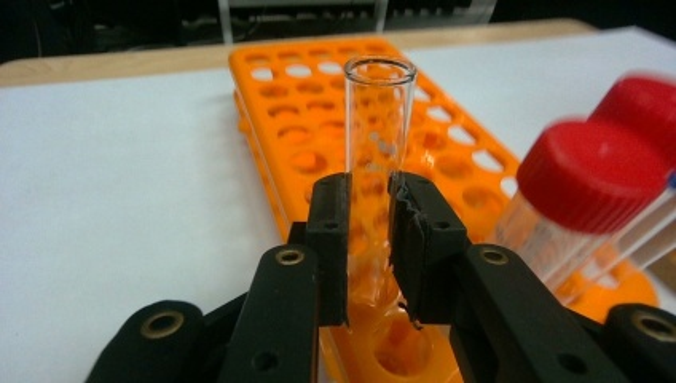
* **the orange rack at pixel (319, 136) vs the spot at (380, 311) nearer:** The spot at (380, 311).
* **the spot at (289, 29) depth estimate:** 194.6 cm.
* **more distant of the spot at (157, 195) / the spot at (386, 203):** The spot at (157, 195).
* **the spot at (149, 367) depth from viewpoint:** 5.1 cm.
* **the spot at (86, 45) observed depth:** 146.8 cm.
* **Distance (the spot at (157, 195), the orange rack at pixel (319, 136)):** 10.6 cm.
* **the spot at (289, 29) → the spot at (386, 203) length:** 210.1 cm.
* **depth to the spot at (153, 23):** 144.7 cm.
